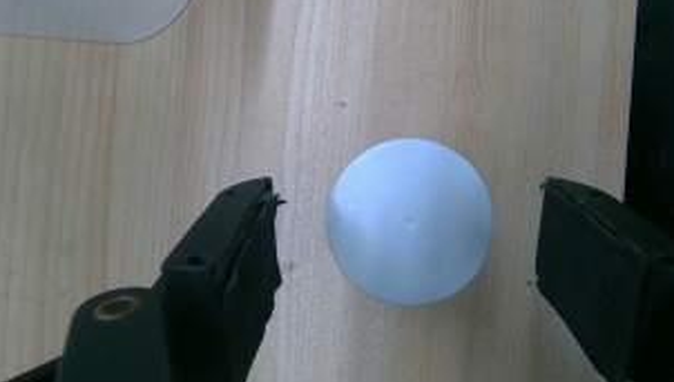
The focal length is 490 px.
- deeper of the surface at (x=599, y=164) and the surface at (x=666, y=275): The surface at (x=599, y=164)
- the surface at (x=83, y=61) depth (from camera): 18.6 cm
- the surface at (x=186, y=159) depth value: 18.0 cm
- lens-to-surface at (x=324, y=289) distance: 17.2 cm
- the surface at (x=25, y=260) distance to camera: 18.8 cm
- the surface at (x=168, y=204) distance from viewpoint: 18.1 cm
